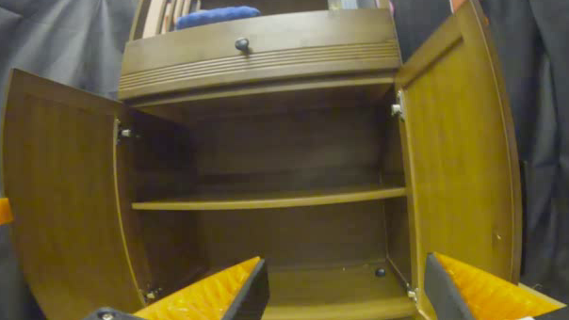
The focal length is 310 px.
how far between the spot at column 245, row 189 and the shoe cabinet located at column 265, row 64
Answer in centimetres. 48.1
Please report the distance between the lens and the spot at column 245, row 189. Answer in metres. 0.879
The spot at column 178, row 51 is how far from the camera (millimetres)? 524
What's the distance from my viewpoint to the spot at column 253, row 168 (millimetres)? 875
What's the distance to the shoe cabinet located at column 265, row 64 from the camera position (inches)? 19.7
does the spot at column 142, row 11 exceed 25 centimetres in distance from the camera Yes
